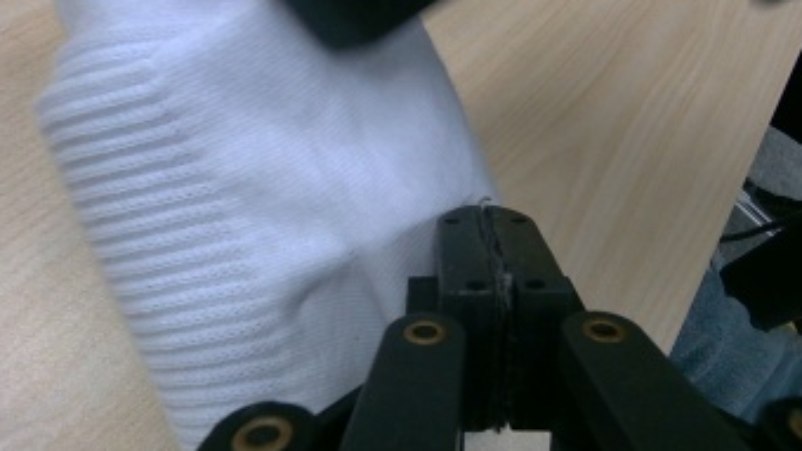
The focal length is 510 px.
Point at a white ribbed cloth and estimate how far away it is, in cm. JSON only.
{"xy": [270, 159], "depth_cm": 8.4}
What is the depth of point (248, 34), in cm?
7.9
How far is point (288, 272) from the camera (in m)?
0.08
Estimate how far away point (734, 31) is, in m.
0.25
